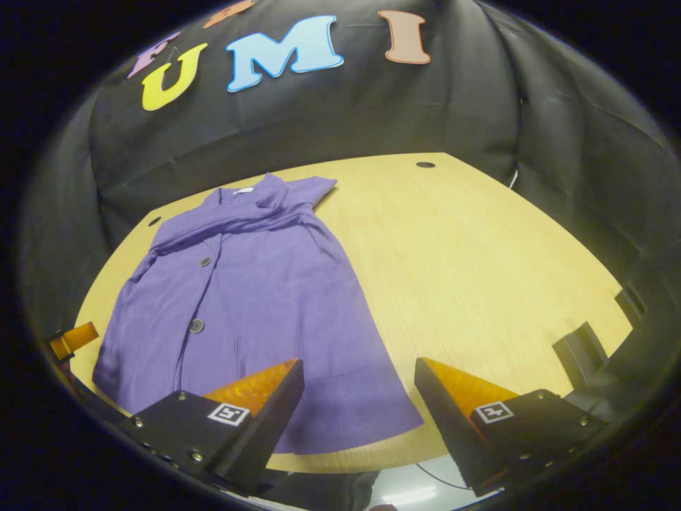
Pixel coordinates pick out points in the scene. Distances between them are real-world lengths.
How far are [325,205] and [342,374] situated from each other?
33.8 cm

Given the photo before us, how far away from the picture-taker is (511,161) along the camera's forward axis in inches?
21.46

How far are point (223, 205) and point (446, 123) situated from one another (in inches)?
28.12

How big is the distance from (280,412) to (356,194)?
1.419ft

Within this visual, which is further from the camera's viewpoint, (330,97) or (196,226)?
(330,97)

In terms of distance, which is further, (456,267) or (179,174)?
(179,174)

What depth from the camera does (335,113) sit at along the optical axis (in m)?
0.54

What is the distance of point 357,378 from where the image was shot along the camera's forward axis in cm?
17.1

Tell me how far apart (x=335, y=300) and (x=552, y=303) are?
271 mm

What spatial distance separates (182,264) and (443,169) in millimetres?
627

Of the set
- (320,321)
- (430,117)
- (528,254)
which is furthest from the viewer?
(430,117)

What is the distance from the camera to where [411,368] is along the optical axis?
0.571 ft

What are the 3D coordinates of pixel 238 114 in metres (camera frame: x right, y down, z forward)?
(-0.316, -0.474, 0.504)

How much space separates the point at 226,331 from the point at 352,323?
0.461 feet

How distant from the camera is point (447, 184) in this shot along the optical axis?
44.4cm

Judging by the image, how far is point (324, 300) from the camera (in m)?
0.24

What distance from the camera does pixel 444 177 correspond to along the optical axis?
47.3 centimetres

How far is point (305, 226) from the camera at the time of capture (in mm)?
353

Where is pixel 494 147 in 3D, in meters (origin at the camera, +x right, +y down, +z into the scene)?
(0.495, -0.412, 0.544)

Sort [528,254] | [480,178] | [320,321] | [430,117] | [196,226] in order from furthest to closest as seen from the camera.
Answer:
[430,117], [480,178], [196,226], [528,254], [320,321]

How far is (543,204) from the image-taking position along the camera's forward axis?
0.47 metres

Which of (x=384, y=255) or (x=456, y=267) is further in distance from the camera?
(x=384, y=255)

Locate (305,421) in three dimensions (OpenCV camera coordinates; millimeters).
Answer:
(-34, 157, 142)
